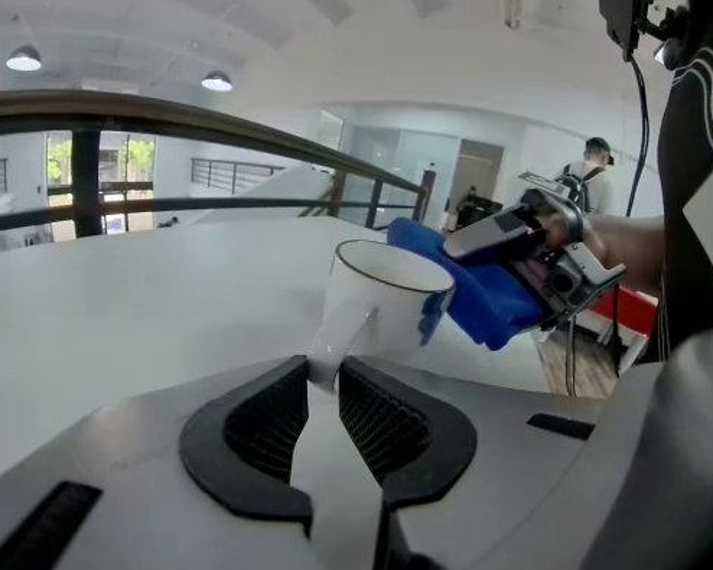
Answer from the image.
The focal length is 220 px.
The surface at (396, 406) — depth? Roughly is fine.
0.08 meters or so.

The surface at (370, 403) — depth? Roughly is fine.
0.09 meters or so.

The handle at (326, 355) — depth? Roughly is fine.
0.10 meters or so.

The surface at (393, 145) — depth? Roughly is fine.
4.56 meters or so.

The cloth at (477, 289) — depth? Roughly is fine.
0.16 meters or so.

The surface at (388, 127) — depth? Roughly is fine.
4.42 meters or so.

